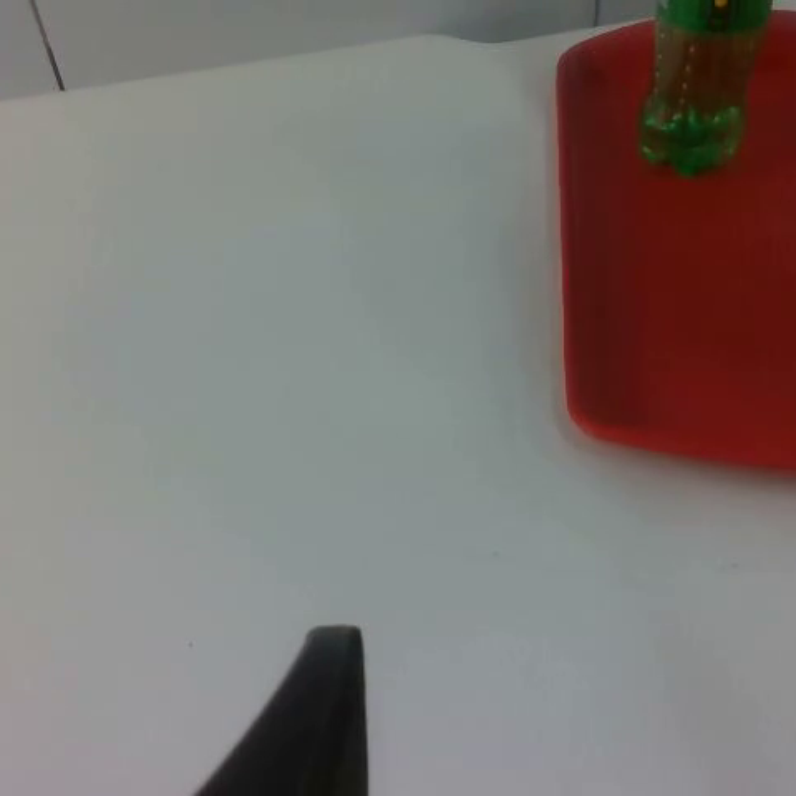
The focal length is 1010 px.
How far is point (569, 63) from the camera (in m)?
0.681
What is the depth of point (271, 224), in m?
0.615
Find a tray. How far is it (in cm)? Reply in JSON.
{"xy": [738, 299], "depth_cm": 55.2}
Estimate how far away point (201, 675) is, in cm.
42.9
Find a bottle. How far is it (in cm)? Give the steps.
Pixel: (708, 40)
Endpoints: (654, 76), (745, 90)
Size in pixels = √((745 − 654)² + (90 − 76)²) = 92 px
Actual size ≈ 5.2 cm
Depth = focal length × actual size / size in pixels = 1010 × 5.2 / 92 = 57.1 cm
